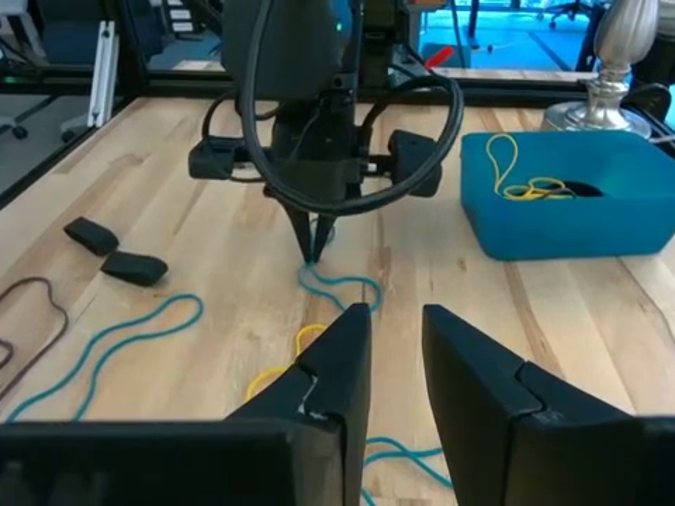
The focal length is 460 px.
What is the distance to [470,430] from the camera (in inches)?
2.96

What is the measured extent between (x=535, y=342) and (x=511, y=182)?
0.202m

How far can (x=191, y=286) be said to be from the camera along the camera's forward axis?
375 mm

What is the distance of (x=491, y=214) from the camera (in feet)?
1.214

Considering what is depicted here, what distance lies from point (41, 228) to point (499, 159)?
0.446 m

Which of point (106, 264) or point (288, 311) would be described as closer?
point (288, 311)

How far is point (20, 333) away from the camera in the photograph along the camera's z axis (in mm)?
340

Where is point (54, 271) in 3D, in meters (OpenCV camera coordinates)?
(-0.235, 0.016, 0.392)

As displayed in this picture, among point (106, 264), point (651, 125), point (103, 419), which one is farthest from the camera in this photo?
point (651, 125)

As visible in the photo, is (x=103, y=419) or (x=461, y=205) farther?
(x=461, y=205)

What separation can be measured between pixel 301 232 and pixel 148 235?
0.493 feet

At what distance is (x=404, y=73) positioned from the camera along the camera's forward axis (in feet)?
2.161

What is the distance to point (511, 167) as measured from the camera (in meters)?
0.454

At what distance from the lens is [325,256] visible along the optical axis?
1.320 feet

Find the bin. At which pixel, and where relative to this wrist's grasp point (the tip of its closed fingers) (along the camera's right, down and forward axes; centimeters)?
(588, 224), offset (19.0, -4.1, 25.5)

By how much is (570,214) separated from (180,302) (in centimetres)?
31.5

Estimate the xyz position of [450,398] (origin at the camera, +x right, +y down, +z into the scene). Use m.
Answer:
(0.021, 0.027, 0.085)

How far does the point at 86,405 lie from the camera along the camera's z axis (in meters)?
0.291
